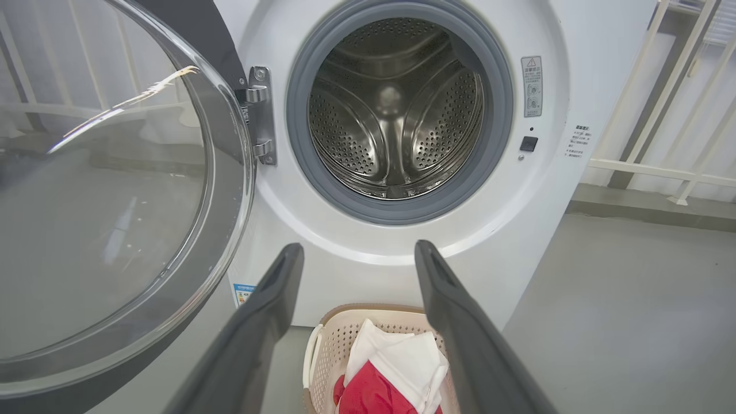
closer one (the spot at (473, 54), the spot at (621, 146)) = spot at (473, 54)
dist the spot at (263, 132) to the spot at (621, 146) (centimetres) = 150
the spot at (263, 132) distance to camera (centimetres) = 42
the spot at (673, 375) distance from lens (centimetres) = 66
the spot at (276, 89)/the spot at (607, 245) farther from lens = spot at (607, 245)
